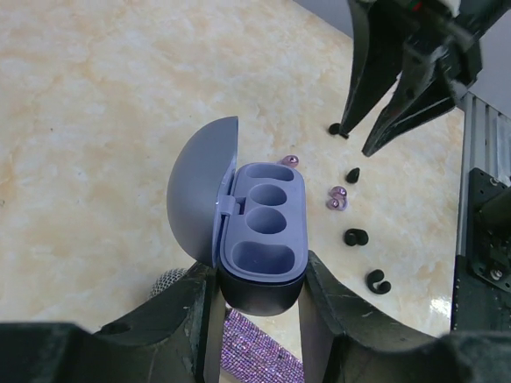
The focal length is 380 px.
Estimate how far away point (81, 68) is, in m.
0.404
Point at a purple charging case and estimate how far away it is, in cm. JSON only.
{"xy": [234, 209], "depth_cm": 12.3}
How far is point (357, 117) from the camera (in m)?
0.325
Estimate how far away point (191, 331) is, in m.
0.071
